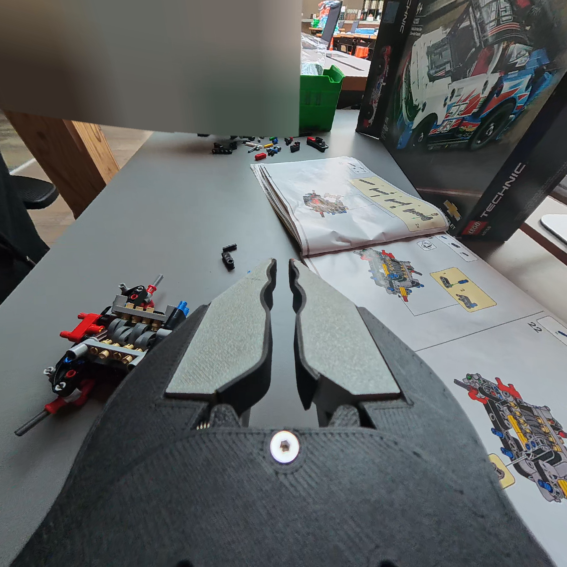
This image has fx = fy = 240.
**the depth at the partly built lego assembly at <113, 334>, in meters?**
0.162

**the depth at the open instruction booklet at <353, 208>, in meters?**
0.326

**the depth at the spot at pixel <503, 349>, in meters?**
0.191

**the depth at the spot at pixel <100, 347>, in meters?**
0.151

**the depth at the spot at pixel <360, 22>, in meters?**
4.287

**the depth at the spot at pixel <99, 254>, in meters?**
0.262

